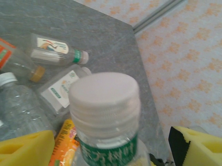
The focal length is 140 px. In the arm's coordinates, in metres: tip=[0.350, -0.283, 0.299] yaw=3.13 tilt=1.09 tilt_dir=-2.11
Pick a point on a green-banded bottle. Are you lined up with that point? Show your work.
Green-banded bottle: pixel (57, 52)
Where the gripper would land if it went straight down: (18, 141)
Error right in the picture ~ 0.024 m
Error up in the picture ~ 0.206 m
Picture right, in the arm's axes = (cos(yaw), sin(yaw)) = (cos(3.13), sin(3.13)) = (-1.000, 0.012)
Picture up, in the arm's axes = (-sin(yaw), cos(yaw)) = (-0.012, -1.000)
Move = error right * picture right + error up * picture up = 0.024 * (-1.000, 0.012) + 0.206 * (-0.012, -1.000) = (-0.026, -0.206) m
Goal = tip + move = (0.350, -0.283) + (-0.026, -0.206) = (0.324, -0.489) m
Length of the move = sqrt((-0.026)**2 + (-0.206)**2) = 0.208 m
Lined up (within 0.02 m)? 0.208 >= 0.02, so no
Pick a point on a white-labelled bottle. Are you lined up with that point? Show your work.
White-labelled bottle: pixel (60, 90)
Where the gripper would land if it went straight down: (18, 141)
Error right in the picture ~ 0.050 m
Error up in the picture ~ 0.113 m
Picture right, in the arm's axes = (cos(yaw), sin(yaw)) = (cos(3.13), sin(3.13)) = (-1.000, 0.012)
Picture up, in the arm's axes = (-sin(yaw), cos(yaw)) = (-0.012, -1.000)
Move = error right * picture right + error up * picture up = 0.050 * (-1.000, 0.012) + 0.113 * (-0.012, -1.000) = (-0.051, -0.112) m
Goal = tip + move = (0.350, -0.283) + (-0.051, -0.112) = (0.299, -0.395) m
Length of the move = sqrt((-0.051)**2 + (-0.112)**2) = 0.123 m
Lined up (within 0.02 m)? 0.123 >= 0.02, so no
